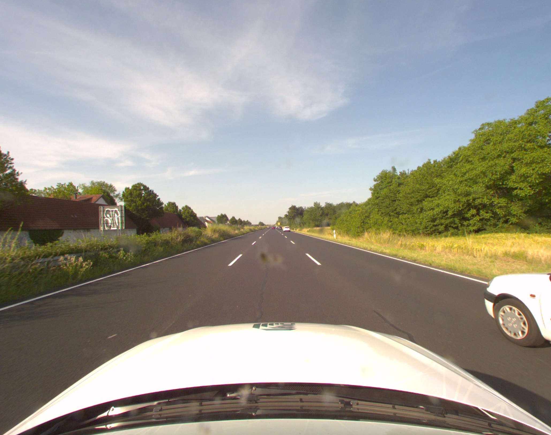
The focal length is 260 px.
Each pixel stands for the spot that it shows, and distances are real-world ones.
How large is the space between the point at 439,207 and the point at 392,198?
12.7m

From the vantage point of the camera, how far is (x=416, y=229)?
30.1m

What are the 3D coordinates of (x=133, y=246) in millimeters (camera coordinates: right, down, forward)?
(-6484, 1333, 11724)

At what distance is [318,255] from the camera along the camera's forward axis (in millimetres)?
13332

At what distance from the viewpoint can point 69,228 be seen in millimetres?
31922

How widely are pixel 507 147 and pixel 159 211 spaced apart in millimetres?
48759

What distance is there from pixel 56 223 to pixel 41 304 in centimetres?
3316

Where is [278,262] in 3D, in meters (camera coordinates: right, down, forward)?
(0.11, 1.89, 10.88)

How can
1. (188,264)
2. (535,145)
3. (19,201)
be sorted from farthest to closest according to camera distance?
(19,201), (535,145), (188,264)

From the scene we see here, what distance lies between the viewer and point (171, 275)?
822 centimetres

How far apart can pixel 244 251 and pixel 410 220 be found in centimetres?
2104

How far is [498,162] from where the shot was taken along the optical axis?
67.6 ft

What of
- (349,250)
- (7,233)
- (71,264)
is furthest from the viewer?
(7,233)

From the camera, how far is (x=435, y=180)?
97.3 ft

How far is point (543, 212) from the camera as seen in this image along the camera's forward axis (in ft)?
74.8

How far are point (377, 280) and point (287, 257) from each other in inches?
231

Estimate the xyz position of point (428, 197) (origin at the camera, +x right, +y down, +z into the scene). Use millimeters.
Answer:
(18507, -2431, 31988)

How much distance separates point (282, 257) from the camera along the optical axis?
12.5 m

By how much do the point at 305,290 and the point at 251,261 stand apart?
17.6 feet

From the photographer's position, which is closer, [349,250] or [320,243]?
[349,250]

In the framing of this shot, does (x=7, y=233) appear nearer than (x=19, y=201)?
Yes

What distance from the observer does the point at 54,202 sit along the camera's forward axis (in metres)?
33.2
